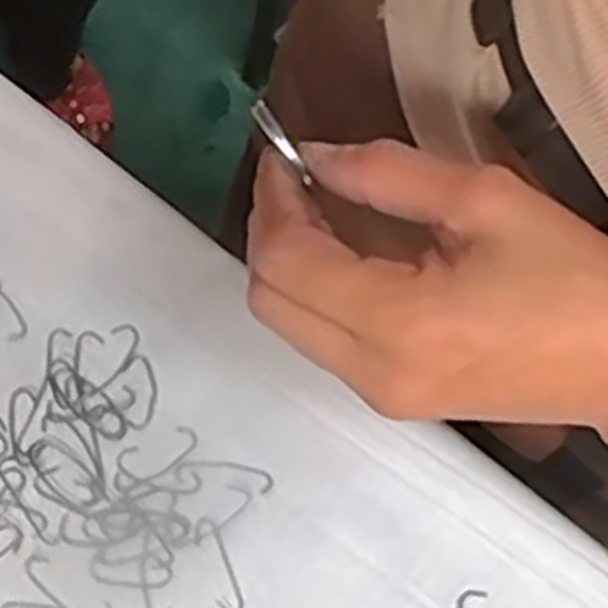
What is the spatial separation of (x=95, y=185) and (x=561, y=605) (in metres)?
0.270

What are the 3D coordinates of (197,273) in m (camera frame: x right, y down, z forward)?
(-0.048, -0.014, 0.448)

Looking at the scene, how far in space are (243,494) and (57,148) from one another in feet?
0.593

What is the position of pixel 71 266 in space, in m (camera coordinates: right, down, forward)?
(-0.105, -0.017, 0.444)

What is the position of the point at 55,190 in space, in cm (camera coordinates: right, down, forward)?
(-11.5, -5.2, 45.3)

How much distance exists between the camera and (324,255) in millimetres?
262

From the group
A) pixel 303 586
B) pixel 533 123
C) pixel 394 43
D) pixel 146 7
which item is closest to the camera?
pixel 533 123

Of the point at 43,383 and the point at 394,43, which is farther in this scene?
the point at 43,383

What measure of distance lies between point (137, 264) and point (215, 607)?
0.152 metres

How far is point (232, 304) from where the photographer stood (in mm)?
447

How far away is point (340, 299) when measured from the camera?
0.860ft

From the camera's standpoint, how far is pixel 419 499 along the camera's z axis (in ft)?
1.423

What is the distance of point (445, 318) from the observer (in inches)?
10.07

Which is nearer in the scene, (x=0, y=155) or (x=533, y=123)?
(x=533, y=123)

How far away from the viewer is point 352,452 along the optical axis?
1.422ft

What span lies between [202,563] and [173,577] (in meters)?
0.014

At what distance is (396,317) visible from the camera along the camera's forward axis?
0.255 m

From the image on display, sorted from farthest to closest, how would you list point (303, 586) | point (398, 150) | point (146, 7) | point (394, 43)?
point (146, 7) → point (303, 586) → point (394, 43) → point (398, 150)

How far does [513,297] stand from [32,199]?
26.6cm

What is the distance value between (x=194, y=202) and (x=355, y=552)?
3.184 feet

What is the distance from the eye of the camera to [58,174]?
1.489 feet

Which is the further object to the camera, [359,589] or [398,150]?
[359,589]

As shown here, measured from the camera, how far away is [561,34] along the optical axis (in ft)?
0.952
